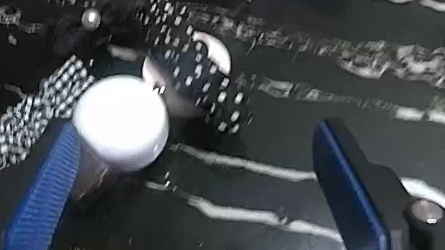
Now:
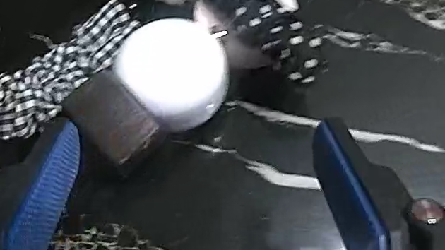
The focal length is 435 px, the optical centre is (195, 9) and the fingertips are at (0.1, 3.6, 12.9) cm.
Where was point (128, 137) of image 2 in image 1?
[85, 176]
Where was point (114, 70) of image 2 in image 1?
[74, 119]
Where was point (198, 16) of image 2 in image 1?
[145, 73]
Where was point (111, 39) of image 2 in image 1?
[72, 93]
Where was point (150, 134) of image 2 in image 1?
[103, 175]
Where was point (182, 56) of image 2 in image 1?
[133, 105]
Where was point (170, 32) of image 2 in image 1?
[121, 87]
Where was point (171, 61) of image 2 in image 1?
[124, 108]
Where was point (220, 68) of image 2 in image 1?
[162, 118]
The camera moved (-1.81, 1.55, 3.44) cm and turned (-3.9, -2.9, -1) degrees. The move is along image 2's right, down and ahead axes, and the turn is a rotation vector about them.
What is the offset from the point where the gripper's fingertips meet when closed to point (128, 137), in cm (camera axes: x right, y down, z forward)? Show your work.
Match in image 1: (85, 176)
Lens distortion: too large to triangulate
Estimated depth: about 16.5 cm
Right of the camera: about -2.7 cm
Down from the camera: about 5.1 cm
From the fingertips = (right, down, depth) - fingertips = (-2.7, 5.1, 16.5) - (0.1, 3.6, 12.9) = (-2.8, 1.5, 3.6) cm
If I closed now, would that point be between the fingertips? no
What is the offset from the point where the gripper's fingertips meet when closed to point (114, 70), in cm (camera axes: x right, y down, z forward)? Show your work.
Match in image 1: (74, 119)
Lens distortion: too large to triangulate
Estimated depth: about 18.7 cm
Right of the camera = (x - centre x) * depth / focal length = (114 - 195) * 18.7 / 435 = -3.5 cm
Down from the camera = (y - centre y) * depth / focal length = (70 - 9) * 18.7 / 435 = 2.6 cm
From the fingertips = (right, down, depth) - fingertips = (-3.5, 2.6, 18.7) - (0.1, 3.6, 12.9) = (-3.6, -1.0, 5.8) cm
If I closed now, would that point be between the fingertips? no
